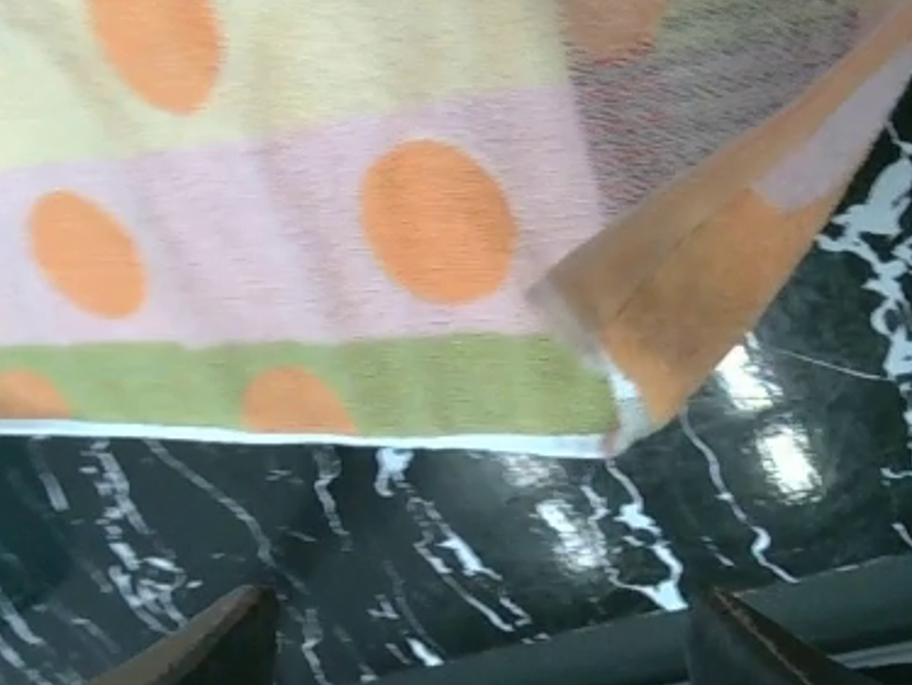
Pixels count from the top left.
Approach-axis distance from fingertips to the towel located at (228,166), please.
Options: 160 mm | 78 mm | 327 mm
160 mm

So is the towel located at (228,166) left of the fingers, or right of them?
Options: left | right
left

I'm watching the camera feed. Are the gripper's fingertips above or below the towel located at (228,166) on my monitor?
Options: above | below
below

